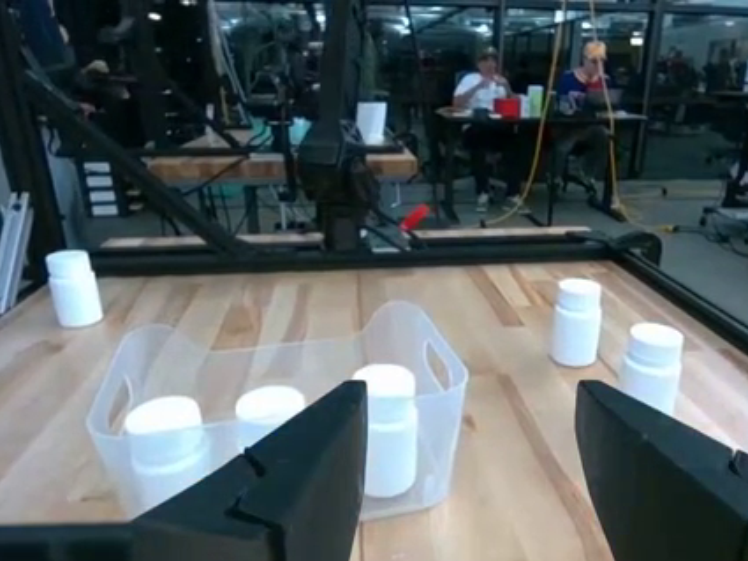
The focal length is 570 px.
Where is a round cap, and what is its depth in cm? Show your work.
Position in the image: (653, 340)
Opposite edges: (629, 340), (681, 349)
Apparent size = sqrt((681 - 629)**2 + (349 - 340)**2) = 53 px
Actual size ~ 3.5 cm
Depth = focal length * actual size / apparent size = 570 * 3.5 / 53 = 37.6 cm
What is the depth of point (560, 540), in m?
0.32
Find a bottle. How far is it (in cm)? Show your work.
Position in the image: (576, 336)
Opposite edges: (571, 367), (582, 279)
Apparent size = sqrt((582 - 571)**2 + (367 - 279)**2) = 89 px
Actual size ~ 7.9 cm
Depth = focal length * actual size / apparent size = 570 * 7.9 / 89 = 50.6 cm
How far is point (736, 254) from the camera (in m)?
3.76
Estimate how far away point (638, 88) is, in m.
4.29
